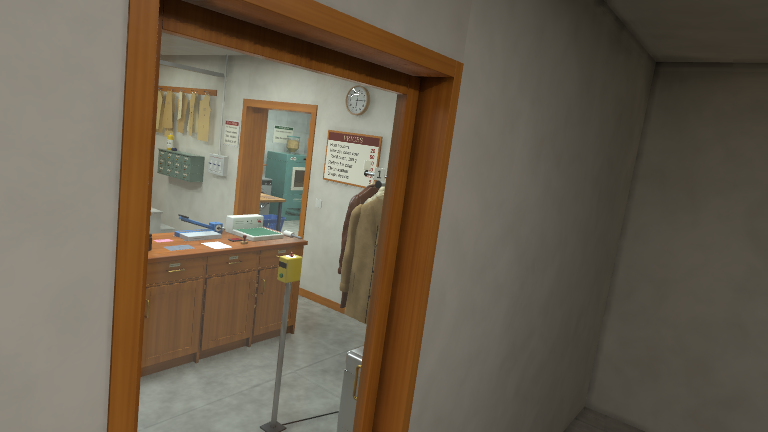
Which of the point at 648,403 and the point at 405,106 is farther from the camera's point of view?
the point at 648,403

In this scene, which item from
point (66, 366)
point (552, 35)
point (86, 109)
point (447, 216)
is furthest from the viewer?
point (552, 35)

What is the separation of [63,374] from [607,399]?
4.012m

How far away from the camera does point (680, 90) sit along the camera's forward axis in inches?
137.61

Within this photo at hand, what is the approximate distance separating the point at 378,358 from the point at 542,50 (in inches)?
52.89

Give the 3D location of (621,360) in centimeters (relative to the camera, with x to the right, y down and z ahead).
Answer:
(182.3, 110.9, 380.3)

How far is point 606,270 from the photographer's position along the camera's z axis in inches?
143.53

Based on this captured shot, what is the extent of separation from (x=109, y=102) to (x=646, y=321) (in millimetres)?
3892

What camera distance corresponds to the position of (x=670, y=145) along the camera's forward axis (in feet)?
11.635

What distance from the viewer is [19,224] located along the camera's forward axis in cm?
68.9

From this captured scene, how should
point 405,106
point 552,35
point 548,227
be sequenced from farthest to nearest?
point 548,227 → point 552,35 → point 405,106

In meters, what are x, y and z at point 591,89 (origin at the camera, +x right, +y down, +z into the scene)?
(1.067, -0.650, 2.548)

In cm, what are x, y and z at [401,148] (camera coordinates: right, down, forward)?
(5.4, -21.0, 154.3)

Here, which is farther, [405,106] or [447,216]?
[447,216]

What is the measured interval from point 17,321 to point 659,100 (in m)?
3.938

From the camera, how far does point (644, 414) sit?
3720mm

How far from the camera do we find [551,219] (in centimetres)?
245.5

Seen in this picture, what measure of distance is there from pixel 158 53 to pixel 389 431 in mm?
1370

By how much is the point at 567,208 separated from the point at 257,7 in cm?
211.2

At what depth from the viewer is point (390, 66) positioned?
4.715 feet

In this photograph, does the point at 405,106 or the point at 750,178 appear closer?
the point at 405,106

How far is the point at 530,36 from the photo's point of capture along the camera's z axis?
1857 mm

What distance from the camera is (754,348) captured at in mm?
3297
